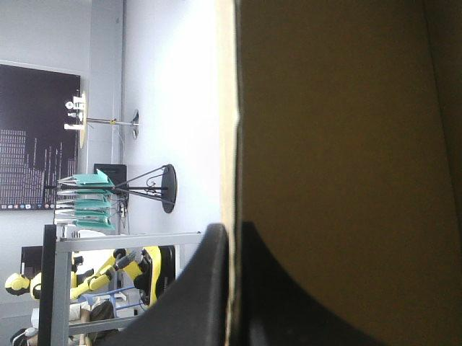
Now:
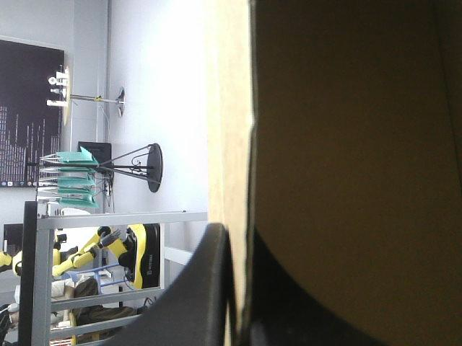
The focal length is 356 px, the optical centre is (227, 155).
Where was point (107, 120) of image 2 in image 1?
[122, 142]
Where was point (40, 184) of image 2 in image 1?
[58, 207]
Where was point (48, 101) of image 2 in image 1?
[65, 125]
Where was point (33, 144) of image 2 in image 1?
[51, 167]
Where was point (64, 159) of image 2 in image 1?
[81, 182]
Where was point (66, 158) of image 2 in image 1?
[83, 180]
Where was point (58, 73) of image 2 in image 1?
[75, 97]
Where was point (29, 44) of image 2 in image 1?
[48, 71]
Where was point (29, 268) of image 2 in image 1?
[47, 291]
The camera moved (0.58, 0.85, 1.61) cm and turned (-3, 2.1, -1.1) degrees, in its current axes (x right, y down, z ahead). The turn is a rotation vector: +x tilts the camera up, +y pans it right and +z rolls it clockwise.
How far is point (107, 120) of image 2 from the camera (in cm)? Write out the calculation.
Match in image 1: (122, 142)
Lens distortion: small
Corrected for the turn = (122, 142) rotated by (3, -2.1, 1.1) degrees = (108, 121)
Disparity in x = 108 - 107 = 1 px, too small to triangulate
Estimated depth ≈ 567.1 cm
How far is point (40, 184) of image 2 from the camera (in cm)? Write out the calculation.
Match in image 1: (58, 207)
Lens distortion: small
Corrected for the turn = (58, 207) rotated by (3, -2.1, 1.1) degrees = (42, 185)
Disparity in x = 42 - 40 = 2 px, too small to triangulate
Estimated depth ≈ 432.4 cm
